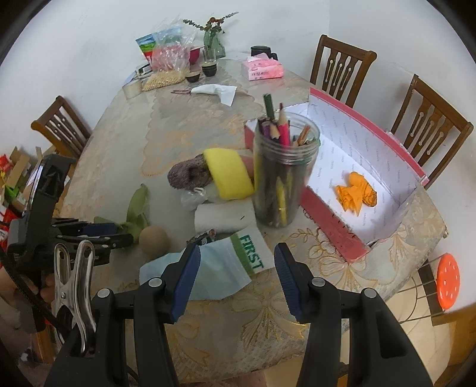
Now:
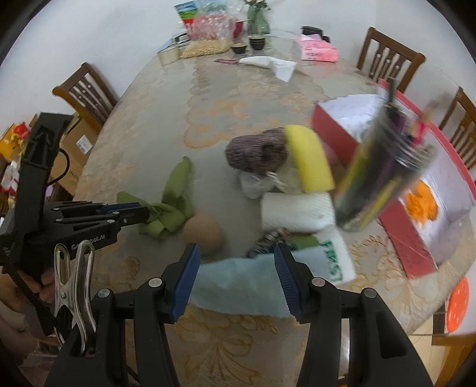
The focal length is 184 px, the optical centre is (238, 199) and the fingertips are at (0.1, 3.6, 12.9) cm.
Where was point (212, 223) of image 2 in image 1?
[161, 233]
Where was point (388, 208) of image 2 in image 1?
[308, 202]
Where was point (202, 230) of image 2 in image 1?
[152, 239]
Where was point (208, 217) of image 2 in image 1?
[157, 228]
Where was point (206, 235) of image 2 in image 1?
[156, 243]
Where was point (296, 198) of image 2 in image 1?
[223, 206]
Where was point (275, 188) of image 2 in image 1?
[206, 200]
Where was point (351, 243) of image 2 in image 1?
[277, 237]
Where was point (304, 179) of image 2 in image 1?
[219, 191]
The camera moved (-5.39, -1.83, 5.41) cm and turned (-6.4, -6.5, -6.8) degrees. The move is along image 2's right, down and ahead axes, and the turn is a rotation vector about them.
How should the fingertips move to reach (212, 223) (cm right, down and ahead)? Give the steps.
In image 1: (161, 233)
Lens distortion: too large to triangulate
Depth ≈ 16.9 cm
Right of the camera = (x - centre x) · depth / focal length = (212 - 238) · 16.9 / 184 = -2.4 cm
Down from the camera = (y - centre y) · depth / focal length = (223 - 199) · 16.9 / 184 = 2.2 cm
Offset = (right, down, depth) - fingertips = (-2.4, 2.2, 16.9) - (0.1, 3.6, 12.9) = (-2.5, -1.4, 4.0) cm
If I closed now, would that point be between the fingertips? no
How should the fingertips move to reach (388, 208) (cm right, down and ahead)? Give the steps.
In image 1: (308, 202)
Lens distortion: too large to triangulate
Depth ≈ 15.5 cm
Right of the camera ≈ 17.0 cm
Down from the camera ≈ 1.0 cm
Offset = (right, down, depth) - fingertips = (17.0, 1.0, 15.5) - (0.1, 3.6, 12.9) = (16.9, -2.6, 2.6) cm
If I closed now, would that point be between the fingertips? no
